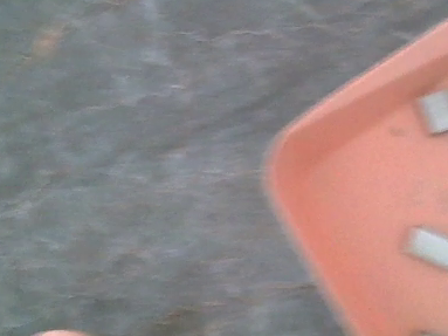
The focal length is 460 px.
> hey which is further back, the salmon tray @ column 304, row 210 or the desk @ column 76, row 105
The desk is farther.
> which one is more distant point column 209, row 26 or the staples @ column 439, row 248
Point column 209, row 26, it's more distant.
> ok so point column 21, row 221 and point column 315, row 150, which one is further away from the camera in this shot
Point column 21, row 221, it's more distant.
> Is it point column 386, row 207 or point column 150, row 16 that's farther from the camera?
Point column 150, row 16 is the more distant one.
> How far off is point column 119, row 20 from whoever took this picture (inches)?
Maybe 10.0 in.
